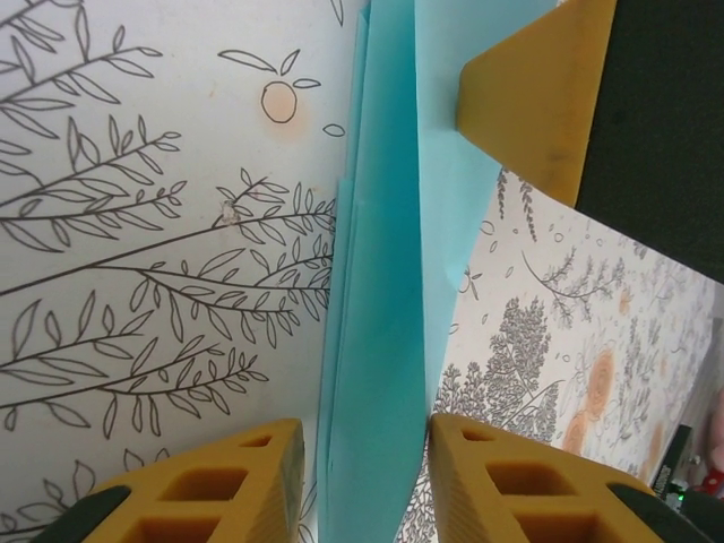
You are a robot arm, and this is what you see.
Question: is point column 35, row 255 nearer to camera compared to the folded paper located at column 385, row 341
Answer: Yes

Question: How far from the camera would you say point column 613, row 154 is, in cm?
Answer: The depth of point column 613, row 154 is 7.2cm.

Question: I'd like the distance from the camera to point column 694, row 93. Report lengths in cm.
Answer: The estimated depth of point column 694, row 93 from the camera is 6.4cm.

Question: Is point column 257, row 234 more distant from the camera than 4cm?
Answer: Yes

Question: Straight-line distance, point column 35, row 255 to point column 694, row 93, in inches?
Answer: Measured in 3D, the distance from point column 35, row 255 to point column 694, row 93 is 3.8in.

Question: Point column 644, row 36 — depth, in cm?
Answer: The estimated depth of point column 644, row 36 from the camera is 6.5cm.

